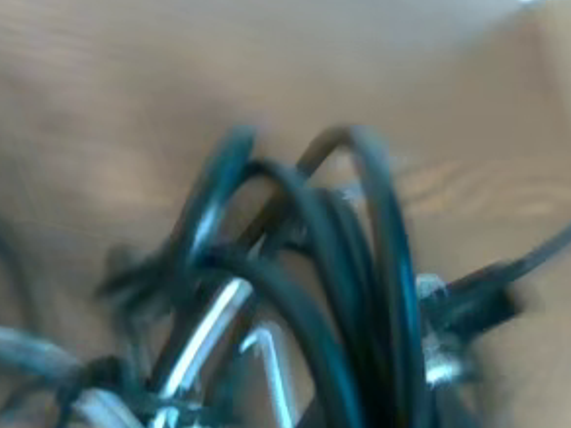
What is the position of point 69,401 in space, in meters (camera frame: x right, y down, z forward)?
(-0.088, 0.078, 0.284)

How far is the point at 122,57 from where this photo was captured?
37.0 cm

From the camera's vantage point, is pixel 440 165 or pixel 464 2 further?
pixel 464 2

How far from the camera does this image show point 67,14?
35.5cm

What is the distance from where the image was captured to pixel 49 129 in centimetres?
32.7

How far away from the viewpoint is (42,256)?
304mm

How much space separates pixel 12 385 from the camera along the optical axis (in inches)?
11.00

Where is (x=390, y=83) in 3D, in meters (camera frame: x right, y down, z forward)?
(0.094, -0.118, 0.560)

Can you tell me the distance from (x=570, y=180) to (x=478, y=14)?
0.250 metres

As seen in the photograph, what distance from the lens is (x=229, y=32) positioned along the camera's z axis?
17.24 inches

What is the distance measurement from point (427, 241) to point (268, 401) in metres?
0.216

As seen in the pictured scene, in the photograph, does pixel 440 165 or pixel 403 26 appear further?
pixel 403 26

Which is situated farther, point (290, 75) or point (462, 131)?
point (462, 131)

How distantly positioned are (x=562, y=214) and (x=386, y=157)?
346 millimetres

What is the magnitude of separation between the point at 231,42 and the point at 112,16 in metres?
0.086

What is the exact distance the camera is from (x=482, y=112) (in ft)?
2.207

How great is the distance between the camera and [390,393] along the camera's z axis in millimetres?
80

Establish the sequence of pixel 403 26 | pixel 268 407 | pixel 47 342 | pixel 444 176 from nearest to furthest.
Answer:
pixel 47 342 → pixel 268 407 → pixel 444 176 → pixel 403 26

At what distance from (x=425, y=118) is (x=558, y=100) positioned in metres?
0.397

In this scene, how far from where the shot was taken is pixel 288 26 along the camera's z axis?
48.4cm

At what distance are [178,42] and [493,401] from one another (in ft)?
1.197

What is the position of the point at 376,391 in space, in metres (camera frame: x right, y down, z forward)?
(0.012, 0.023, 0.081)

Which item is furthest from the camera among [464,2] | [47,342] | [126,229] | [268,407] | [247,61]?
[464,2]
